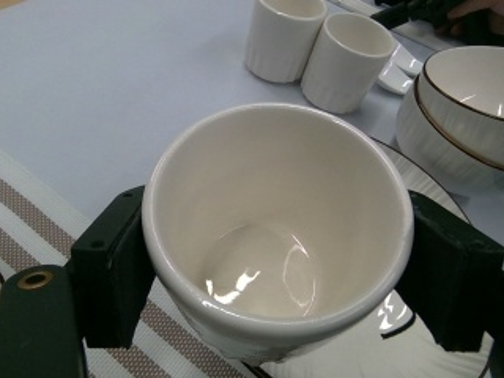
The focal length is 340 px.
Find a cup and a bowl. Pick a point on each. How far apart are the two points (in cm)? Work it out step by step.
Cup: pixel (340, 51), depth ≈ 26.8 cm
Bowl: pixel (493, 90), depth ≈ 27.1 cm
Gap across the image ≈ 12.7 cm
Depth gap = 27.1 − 26.8 = 0.3 cm
Total distance = √(gap across the image² + depth gap²) = √(12.7² + 0.3²) = 12.7 cm
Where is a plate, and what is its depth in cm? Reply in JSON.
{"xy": [386, 347], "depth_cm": 19.0}
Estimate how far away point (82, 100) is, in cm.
27.7
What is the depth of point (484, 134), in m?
0.21
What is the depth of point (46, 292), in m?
0.06
